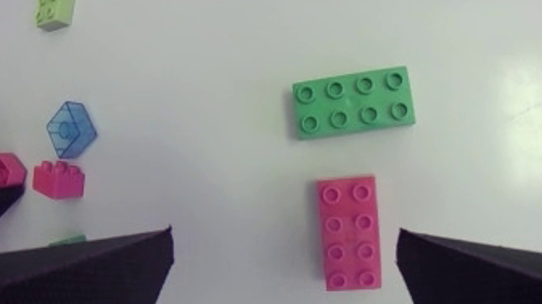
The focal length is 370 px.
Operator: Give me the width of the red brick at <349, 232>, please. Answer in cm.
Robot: 3.1 centimetres
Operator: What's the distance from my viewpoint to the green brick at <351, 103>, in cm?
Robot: 19.1 centimetres
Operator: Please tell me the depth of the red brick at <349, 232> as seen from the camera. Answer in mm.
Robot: 189 millimetres
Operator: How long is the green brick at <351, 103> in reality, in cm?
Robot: 6.3 centimetres
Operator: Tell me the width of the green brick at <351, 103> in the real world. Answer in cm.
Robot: 3.1 centimetres
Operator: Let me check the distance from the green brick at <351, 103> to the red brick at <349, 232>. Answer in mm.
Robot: 68 millimetres
